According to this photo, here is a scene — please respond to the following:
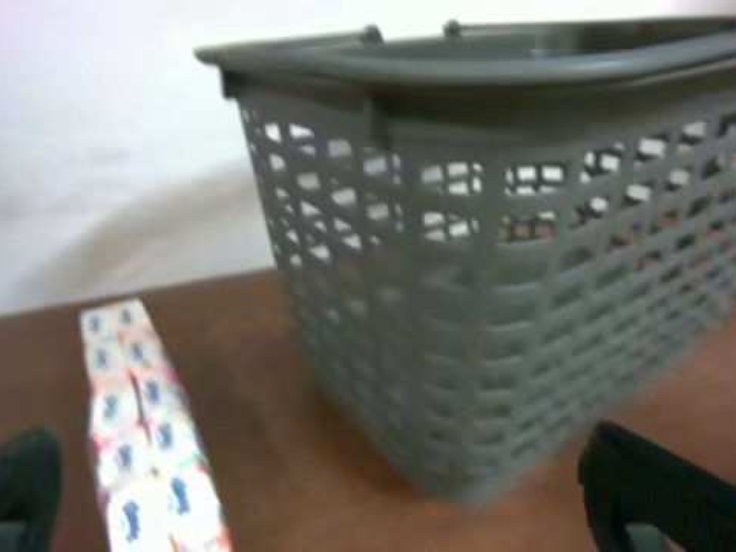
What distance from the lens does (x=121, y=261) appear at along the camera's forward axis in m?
0.586

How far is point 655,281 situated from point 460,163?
192mm

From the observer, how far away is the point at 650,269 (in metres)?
0.298

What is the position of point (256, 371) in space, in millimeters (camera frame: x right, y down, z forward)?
(-106, 91, 467)

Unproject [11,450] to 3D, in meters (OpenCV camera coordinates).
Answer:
(-0.058, 0.028, 0.077)

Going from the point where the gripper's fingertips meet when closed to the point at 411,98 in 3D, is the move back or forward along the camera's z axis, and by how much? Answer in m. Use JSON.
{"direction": "forward", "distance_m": 0.091}

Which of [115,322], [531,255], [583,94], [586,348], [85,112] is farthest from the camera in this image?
[85,112]

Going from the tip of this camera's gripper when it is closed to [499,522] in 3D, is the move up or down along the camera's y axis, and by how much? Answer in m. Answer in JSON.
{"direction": "down", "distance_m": 0.125}

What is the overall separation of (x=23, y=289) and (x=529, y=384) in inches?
22.43

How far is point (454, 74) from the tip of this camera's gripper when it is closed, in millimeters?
121

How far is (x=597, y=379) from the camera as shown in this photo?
1.105 ft

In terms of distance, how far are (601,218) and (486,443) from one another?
5.58 inches

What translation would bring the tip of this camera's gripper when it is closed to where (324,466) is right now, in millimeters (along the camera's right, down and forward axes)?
(-26, 107, 271)

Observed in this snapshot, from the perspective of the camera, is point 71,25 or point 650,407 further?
point 71,25

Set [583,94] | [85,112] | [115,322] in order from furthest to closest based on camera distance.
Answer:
[85,112] > [115,322] > [583,94]

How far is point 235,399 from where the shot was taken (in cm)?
43.2

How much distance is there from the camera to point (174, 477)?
26.8 cm

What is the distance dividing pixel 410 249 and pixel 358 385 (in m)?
0.160

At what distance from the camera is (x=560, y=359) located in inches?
11.07

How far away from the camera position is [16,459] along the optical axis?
7.7 centimetres

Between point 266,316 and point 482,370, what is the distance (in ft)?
1.144

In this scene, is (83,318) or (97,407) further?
(83,318)

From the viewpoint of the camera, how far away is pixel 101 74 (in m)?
0.498

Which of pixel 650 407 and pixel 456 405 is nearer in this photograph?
pixel 456 405

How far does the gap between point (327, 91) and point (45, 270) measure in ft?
1.638

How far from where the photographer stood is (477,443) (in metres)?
0.288

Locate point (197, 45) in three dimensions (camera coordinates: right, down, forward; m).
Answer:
(-0.182, -0.246, 0.519)
